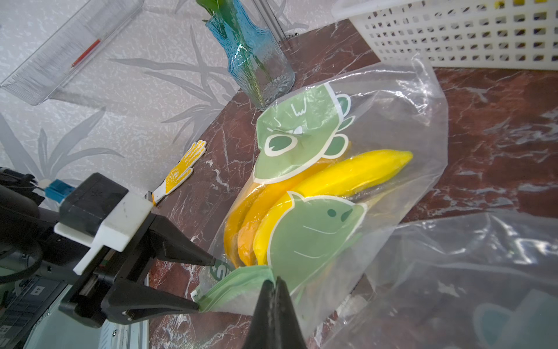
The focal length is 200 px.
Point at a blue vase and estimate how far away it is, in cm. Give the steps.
Position in the image: (260, 69)
Opposite edges: (227, 66), (271, 34)
Size in the image = √((271 − 227)² + (66 − 34)²) = 54 px
Physical size ≈ 11.1 cm
Distance from the camera = focal length × physical size ÷ size in the image = 200 × 11.1 ÷ 54 = 41.1 cm
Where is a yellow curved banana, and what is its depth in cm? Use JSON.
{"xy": [235, 220], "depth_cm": 26.3}
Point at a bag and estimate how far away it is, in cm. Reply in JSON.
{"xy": [316, 160], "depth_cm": 20.6}
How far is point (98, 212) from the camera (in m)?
0.14
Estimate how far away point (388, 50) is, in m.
0.26
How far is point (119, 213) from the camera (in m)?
0.15
